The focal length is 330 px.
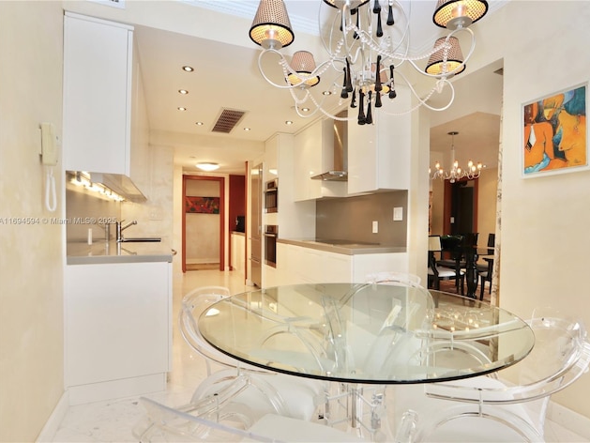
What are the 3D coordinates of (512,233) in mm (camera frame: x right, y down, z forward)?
(1421, 77, 2170)

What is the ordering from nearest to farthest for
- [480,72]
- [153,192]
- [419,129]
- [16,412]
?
[16,412] → [480,72] → [419,129] → [153,192]

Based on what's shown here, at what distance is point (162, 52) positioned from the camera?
2477 mm

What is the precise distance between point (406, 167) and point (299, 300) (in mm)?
1763

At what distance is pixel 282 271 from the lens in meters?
4.42

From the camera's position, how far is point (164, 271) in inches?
85.6

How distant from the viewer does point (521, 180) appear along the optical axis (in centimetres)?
210

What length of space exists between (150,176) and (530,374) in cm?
498

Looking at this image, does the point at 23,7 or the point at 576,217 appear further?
the point at 576,217

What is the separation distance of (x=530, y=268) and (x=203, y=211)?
27.0 feet

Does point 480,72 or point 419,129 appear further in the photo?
point 419,129

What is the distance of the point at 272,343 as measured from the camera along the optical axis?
1282mm

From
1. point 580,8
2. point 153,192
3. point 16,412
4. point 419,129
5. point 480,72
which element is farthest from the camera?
point 153,192

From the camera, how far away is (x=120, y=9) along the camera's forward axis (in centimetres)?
210

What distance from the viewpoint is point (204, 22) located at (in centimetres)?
231

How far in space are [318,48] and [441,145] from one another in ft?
12.8

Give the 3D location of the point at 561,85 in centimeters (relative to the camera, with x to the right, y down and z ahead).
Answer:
(149, -76, 185)

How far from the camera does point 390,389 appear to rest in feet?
6.96

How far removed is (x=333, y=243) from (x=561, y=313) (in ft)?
7.53

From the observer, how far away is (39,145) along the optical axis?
5.11 ft

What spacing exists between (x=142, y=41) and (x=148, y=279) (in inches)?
64.8

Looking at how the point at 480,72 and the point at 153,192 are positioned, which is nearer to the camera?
the point at 480,72

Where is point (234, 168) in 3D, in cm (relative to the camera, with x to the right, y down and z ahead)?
(-133, -116, 730)
